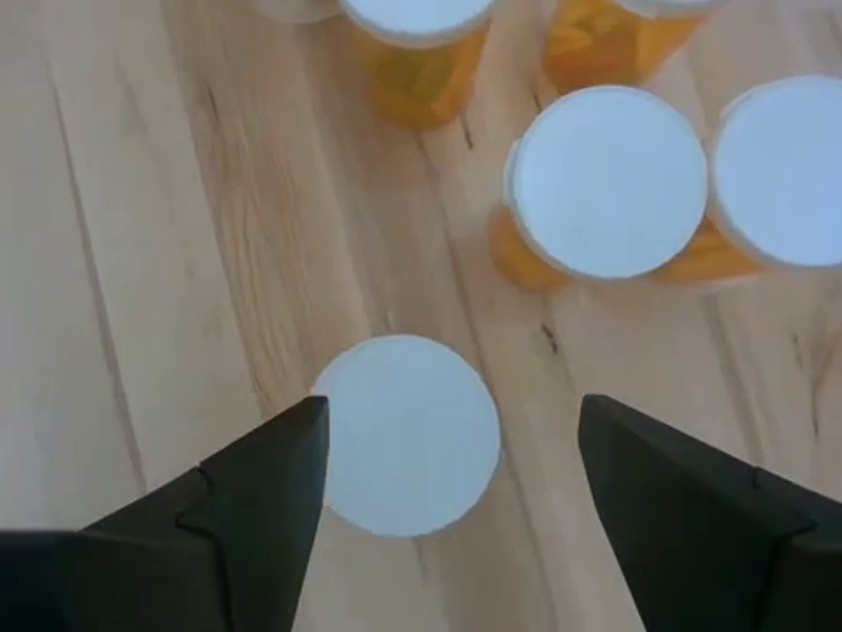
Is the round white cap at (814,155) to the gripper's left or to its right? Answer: right
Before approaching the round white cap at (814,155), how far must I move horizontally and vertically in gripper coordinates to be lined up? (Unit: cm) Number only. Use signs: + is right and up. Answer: [8.5, 4.5]
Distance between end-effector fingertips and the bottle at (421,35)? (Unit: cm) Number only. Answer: 9.0
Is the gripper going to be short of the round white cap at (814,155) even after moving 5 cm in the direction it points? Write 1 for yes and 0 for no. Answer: 0
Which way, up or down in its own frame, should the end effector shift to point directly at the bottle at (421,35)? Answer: up
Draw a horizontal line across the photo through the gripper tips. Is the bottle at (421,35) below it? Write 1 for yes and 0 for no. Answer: 0
